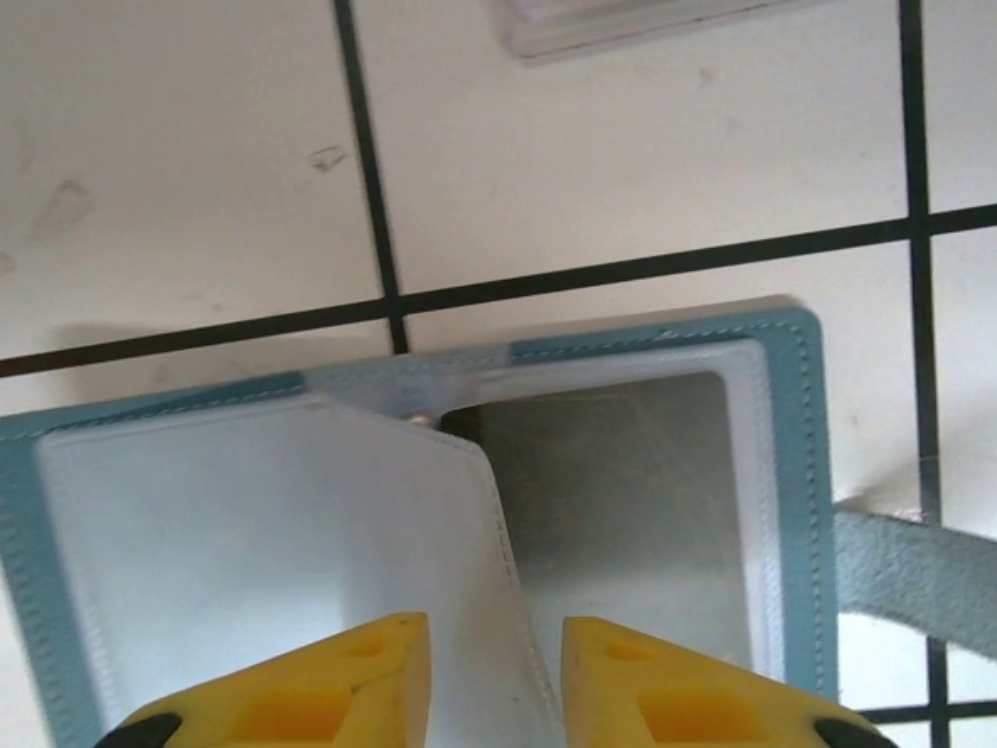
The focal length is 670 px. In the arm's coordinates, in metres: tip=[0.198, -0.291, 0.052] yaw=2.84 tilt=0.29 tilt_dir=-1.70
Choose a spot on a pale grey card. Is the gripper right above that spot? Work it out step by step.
Pale grey card: pixel (622, 502)
Where the gripper would land: (502, 550)
Error right in the image ~ 0.023 m
Error up in the image ~ 0.009 m
Image right, in the arm's axes = (cos(yaw), sin(yaw)) = (cos(2.84), sin(2.84)) = (-0.955, 0.297)
Image up, in the arm's axes = (-sin(yaw), cos(yaw)) = (-0.297, -0.955)
Move = error right * image right + error up * image up = 0.023 * (-0.955, 0.297) + 0.009 * (-0.297, -0.955) = (-0.025, -0.002) m
Target = tip + move = (0.198, -0.291) + (-0.025, -0.002) = (0.173, -0.293) m
Length of the move = sqrt((-0.025)**2 + (-0.002)**2) = 0.025 m
Lined up (within 0.02 m)? 0.025 >= 0.02, so no
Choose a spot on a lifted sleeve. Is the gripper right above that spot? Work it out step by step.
Lifted sleeve: pixel (455, 553)
Where the gripper would land: (502, 550)
Error right in the image ~ -0.009 m
Error up in the image ~ -0.001 m
Image right, in the arm's axes = (cos(yaw), sin(yaw)) = (cos(2.84), sin(2.84)) = (-0.955, 0.297)
Image up, in the arm's axes = (-sin(yaw), cos(yaw)) = (-0.297, -0.955)
Move = error right * image right + error up * image up = -0.009 * (-0.955, 0.297) + (-0.001) * (-0.297, -0.955) = (0.009, -0.002) m
Target = tip + move = (0.198, -0.291) + (0.009, -0.002) = (0.207, -0.293) m
Length of the move = sqrt(0.009**2 + (-0.002)**2) = 0.009 m
Lined up (within 0.02 m)? 0.009 < 0.02, so yes
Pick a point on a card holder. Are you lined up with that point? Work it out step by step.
Card holder: pixel (802, 502)
Where the gripper would land: (502, 550)
Error right in the image ~ 0.057 m
Error up in the image ~ 0.009 m
Image right, in the arm's axes = (cos(yaw), sin(yaw)) = (cos(2.84), sin(2.84)) = (-0.955, 0.297)
Image up, in the arm's axes = (-sin(yaw), cos(yaw)) = (-0.297, -0.955)
Move = error right * image right + error up * image up = 0.057 * (-0.955, 0.297) + 0.009 * (-0.297, -0.955) = (-0.057, 0.008) m
Target = tip + move = (0.198, -0.291) + (-0.057, 0.008) = (0.141, -0.283) m
Length of the move = sqrt((-0.057)**2 + 0.008**2) = 0.058 m
Lined up (within 0.02 m)? 0.058 >= 0.02, so no
